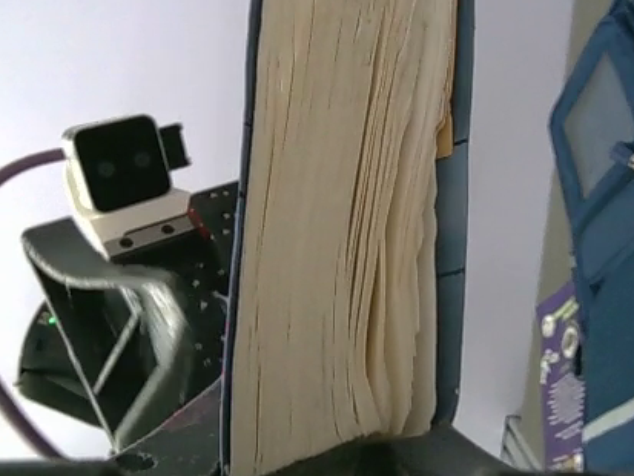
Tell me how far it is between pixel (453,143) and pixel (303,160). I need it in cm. 2.5 cm
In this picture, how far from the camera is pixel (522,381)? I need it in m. 0.812 m
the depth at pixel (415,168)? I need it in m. 0.090 m
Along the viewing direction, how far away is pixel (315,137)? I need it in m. 0.086 m
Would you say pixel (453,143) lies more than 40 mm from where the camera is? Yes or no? yes
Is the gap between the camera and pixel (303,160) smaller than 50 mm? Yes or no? no
